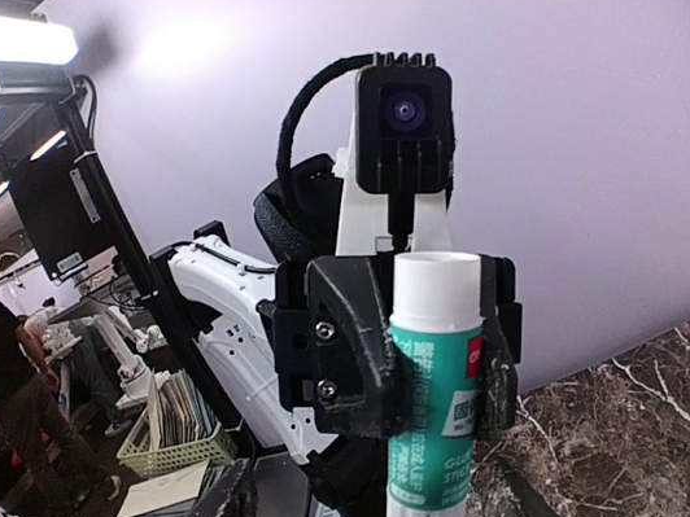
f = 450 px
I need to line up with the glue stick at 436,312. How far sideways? Right: 15 mm
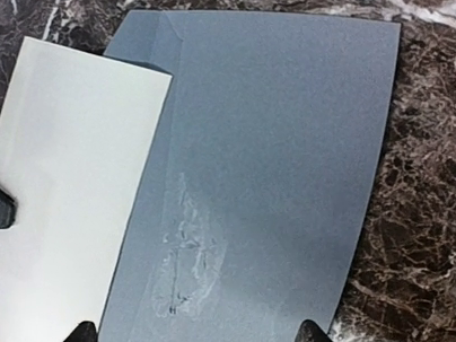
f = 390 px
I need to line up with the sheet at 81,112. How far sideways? Left: 58 mm
